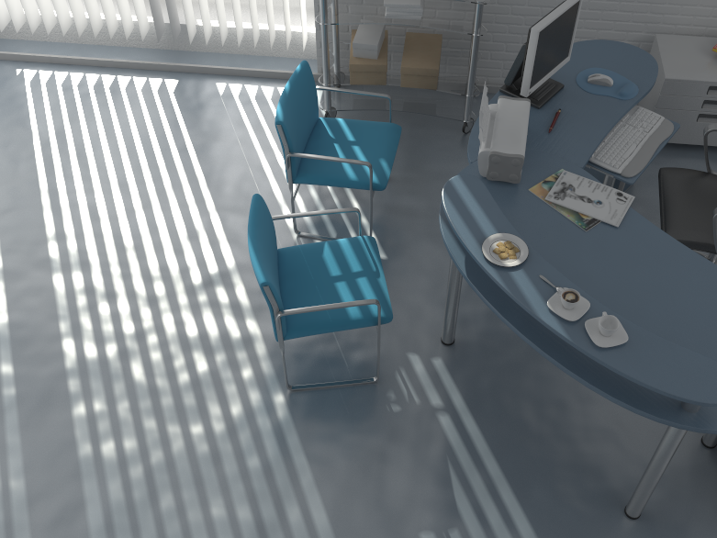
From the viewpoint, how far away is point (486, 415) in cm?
342

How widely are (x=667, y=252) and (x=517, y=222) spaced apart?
0.56m

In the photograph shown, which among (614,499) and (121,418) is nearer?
(614,499)

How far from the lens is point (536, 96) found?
360 centimetres

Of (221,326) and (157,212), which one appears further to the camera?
(157,212)

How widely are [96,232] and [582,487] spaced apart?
2624 mm

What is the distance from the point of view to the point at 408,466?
3260 millimetres

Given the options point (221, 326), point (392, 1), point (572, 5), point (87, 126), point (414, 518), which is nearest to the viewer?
point (414, 518)

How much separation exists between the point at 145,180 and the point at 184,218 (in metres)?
0.39

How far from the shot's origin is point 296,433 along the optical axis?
3366mm

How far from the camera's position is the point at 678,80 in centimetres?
420

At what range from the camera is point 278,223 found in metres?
4.19

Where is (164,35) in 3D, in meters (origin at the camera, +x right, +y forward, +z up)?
(-1.23, 5.17, 1.48)

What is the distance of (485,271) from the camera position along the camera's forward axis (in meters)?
2.77

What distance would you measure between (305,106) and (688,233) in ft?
6.05

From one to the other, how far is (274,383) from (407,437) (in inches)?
24.7

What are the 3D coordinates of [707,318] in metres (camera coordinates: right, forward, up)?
(1.20, 2.79, -0.17)

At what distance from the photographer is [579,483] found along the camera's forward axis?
3.20 m

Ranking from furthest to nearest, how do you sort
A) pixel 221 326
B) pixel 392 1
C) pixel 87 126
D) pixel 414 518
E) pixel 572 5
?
1. pixel 87 126
2. pixel 392 1
3. pixel 221 326
4. pixel 572 5
5. pixel 414 518

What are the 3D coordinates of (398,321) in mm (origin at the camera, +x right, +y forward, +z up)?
(187, 3753, -243)

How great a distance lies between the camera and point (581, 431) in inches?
132

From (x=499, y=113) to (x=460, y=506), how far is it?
158 cm
